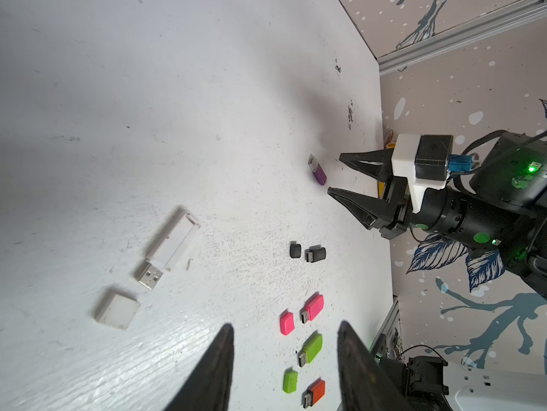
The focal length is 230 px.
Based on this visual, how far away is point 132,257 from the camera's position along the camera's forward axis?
0.158 metres

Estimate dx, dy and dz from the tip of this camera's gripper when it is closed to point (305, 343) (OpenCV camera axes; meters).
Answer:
(0.039, 0.125, 0.217)

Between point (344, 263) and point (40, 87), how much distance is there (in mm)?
425

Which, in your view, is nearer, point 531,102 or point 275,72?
point 275,72

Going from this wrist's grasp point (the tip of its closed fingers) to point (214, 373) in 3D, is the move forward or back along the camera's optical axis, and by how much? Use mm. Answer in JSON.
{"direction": "back", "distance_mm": 26}

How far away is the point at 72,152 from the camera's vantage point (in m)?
0.136

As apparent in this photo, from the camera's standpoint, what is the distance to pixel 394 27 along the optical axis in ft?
1.993

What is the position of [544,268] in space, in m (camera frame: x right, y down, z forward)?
(0.281, 0.061, 0.225)

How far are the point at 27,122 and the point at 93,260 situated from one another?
75mm

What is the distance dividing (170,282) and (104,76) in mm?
135

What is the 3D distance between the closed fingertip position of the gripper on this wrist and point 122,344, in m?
0.119

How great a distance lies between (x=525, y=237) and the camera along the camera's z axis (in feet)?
0.772

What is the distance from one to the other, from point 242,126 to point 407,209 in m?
0.209

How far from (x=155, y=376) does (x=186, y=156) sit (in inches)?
5.91

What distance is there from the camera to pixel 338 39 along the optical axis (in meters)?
0.452

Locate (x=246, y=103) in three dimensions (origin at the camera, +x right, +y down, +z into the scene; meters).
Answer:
(-0.028, -0.101, 0.244)

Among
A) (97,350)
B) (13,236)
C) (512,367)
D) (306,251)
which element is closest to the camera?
(13,236)

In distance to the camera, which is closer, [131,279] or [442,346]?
[131,279]

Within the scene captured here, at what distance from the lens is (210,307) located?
7.96 inches

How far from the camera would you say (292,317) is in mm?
279

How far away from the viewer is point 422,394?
1.402 ft

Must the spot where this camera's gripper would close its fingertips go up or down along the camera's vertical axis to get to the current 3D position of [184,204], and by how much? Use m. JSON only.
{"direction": "up", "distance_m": 0.049}

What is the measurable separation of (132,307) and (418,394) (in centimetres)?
54.0

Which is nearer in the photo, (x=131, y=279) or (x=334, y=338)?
(x=131, y=279)

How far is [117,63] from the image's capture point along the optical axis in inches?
6.05

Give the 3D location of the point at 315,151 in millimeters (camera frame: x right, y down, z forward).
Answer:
(66, -80, 357)

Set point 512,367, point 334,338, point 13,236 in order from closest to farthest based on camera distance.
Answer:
1. point 13,236
2. point 334,338
3. point 512,367
